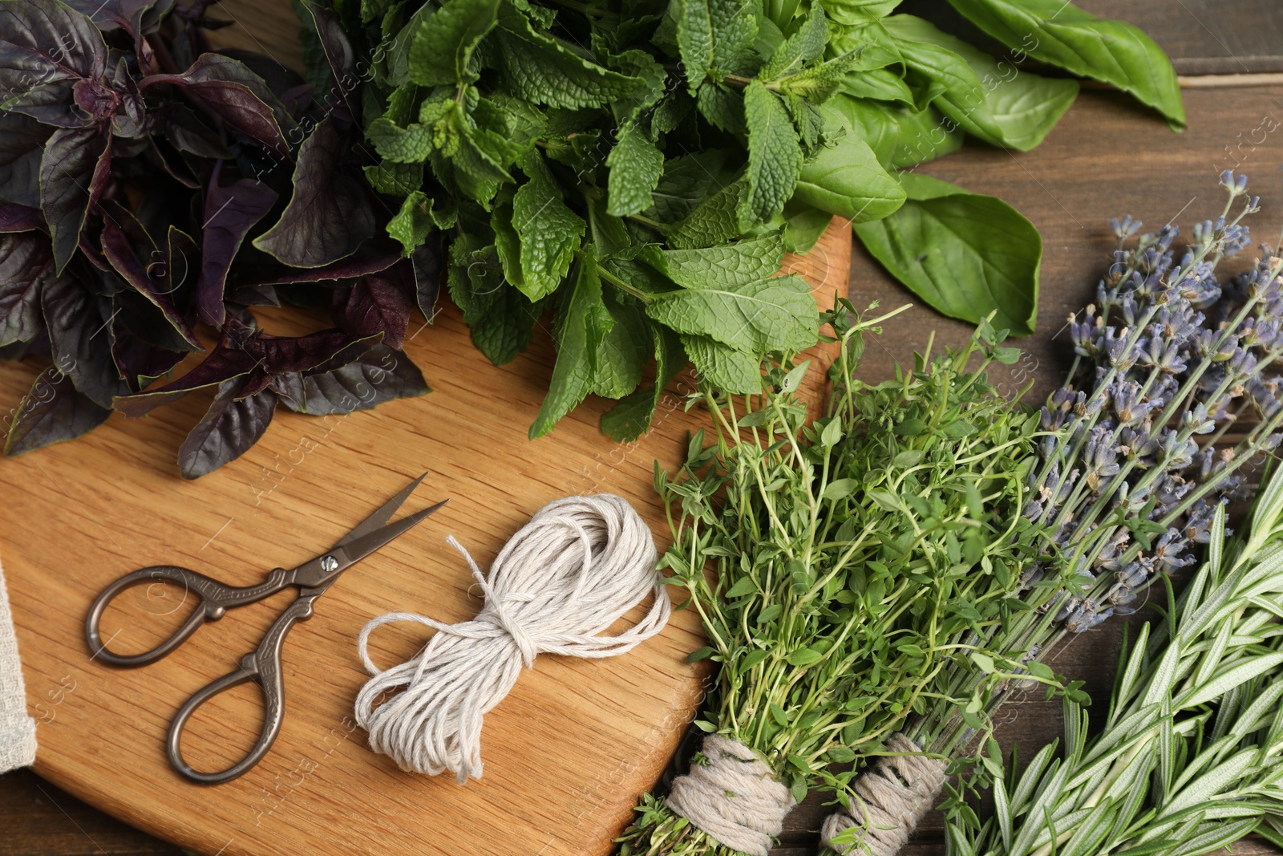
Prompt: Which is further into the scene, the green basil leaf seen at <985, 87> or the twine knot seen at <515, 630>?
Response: The green basil leaf is further.

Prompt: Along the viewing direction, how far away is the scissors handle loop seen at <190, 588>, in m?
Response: Approximately 0.339 m.

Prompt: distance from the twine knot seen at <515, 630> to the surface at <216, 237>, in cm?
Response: Around 13.5 cm.

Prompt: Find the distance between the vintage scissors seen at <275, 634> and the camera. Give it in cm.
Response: Roughly 33.4 cm.

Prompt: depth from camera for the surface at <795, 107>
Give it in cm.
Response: Estimated at 29.6 cm.

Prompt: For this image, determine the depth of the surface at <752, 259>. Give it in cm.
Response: Roughly 32.2 cm from the viewpoint.

